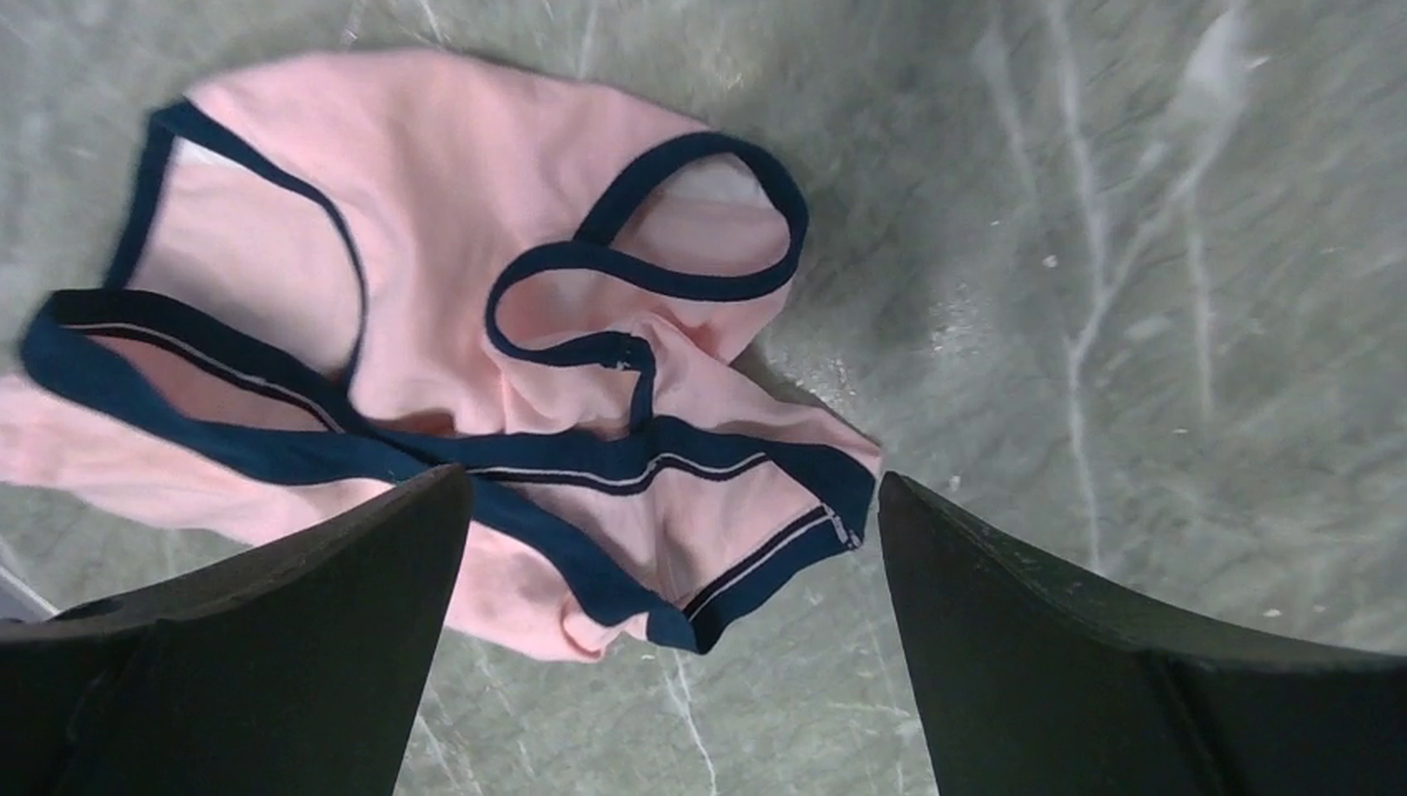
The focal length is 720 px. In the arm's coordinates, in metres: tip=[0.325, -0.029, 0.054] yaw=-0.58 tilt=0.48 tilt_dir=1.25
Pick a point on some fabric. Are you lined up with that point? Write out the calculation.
Fabric: pixel (457, 256)
Spot straight below the gripper: (695, 419)
Error right in the image ≈ -0.057 m
Error up in the image ≈ 0.039 m
Image right, in the arm's axes = (cos(yaw), sin(yaw)) = (cos(-0.58), sin(-0.58)) = (0.836, -0.548)
Image up, in the arm's axes = (-sin(yaw), cos(yaw)) = (0.548, 0.836)
Move = error right · image right + error up · image up = -0.057 · (0.836, -0.548) + 0.039 · (0.548, 0.836) = (-0.026, 0.064) m
Goal = tip + move = (0.325, -0.029) + (-0.026, 0.064) = (0.299, 0.035) m
Distance to move = √((-0.026)² + 0.064²) = 0.069 m
Lined up (within 0.02 m)? 0.069 ≥ 0.02, so no
